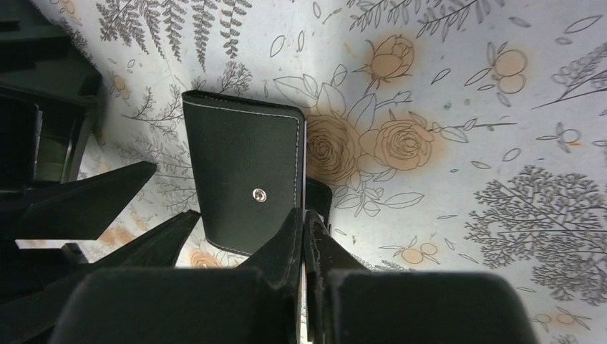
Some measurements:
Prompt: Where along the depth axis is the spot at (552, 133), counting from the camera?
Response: About 12.0 cm.

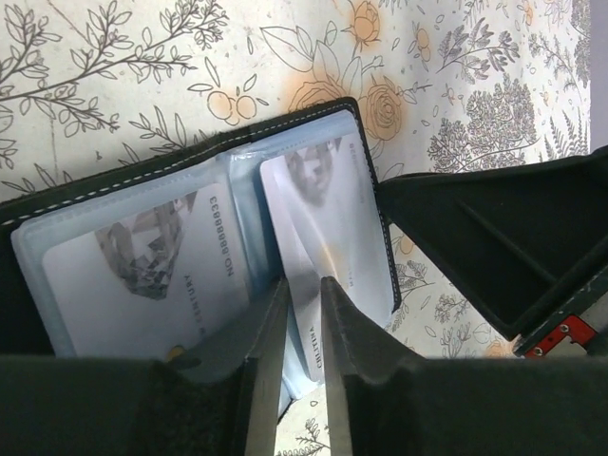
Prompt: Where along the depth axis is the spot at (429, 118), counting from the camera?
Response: About 21.8 cm.

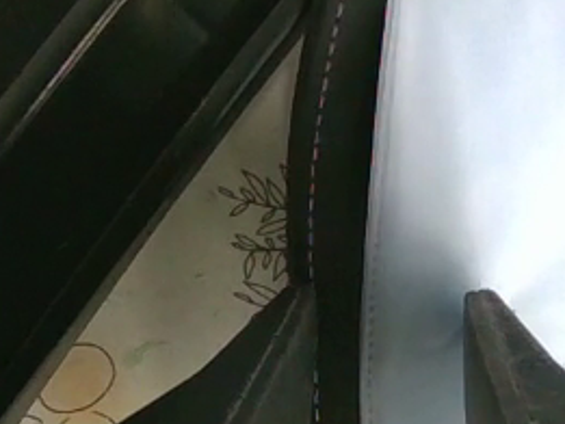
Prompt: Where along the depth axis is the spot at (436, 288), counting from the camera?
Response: About 14.4 cm.

